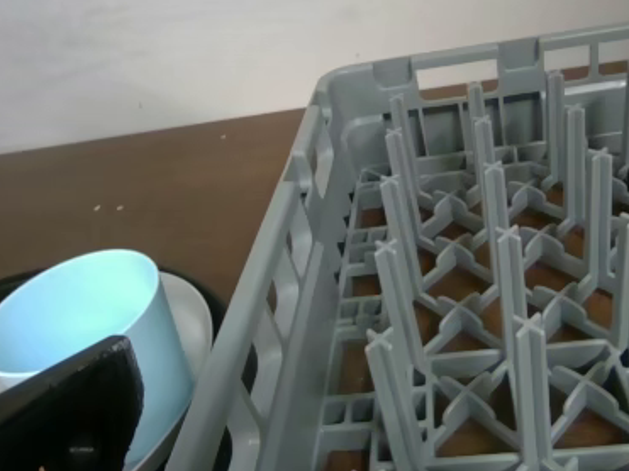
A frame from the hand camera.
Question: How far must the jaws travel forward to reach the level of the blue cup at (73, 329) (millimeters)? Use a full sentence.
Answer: The fingertips would draw level with the blue cup at (73, 329) after a forward move of 146 millimeters.

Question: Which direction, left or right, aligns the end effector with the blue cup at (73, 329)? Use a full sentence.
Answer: In this image, the blue cup at (73, 329) sits on the gripper's left.

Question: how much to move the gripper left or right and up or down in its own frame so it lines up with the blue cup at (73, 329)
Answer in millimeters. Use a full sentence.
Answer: The alignment correction needed for the blue cup at (73, 329) in the gripper's own frame is 166 millimeters left and 121 millimeters down.

